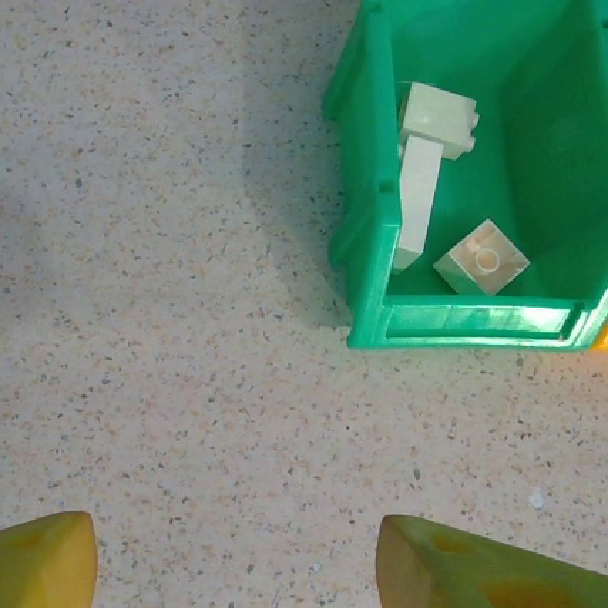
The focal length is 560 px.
**Question:** To get the white lego seen at <486, 262> out of the picture by the longest sideways route, do I slide it right or left?
**Answer:** left

**Question:** If the green bin seen at <551, 170> were pushed directly away from the centre of the photo, which way would it move in the image, left or right?
**Answer:** right

